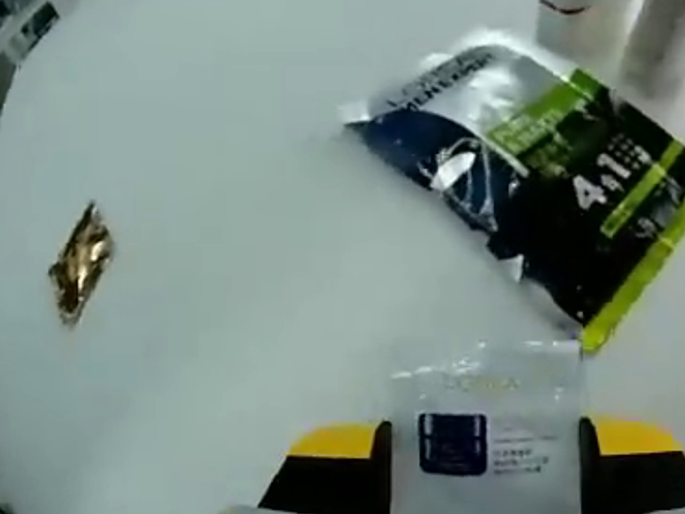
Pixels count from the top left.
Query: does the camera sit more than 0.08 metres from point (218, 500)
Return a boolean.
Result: True
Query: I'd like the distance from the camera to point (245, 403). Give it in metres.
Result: ~0.152 metres
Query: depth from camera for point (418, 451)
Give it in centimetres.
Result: ~12.0 centimetres
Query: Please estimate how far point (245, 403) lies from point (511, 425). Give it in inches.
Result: ~4.1 inches
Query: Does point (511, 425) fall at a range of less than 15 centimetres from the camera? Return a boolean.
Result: True
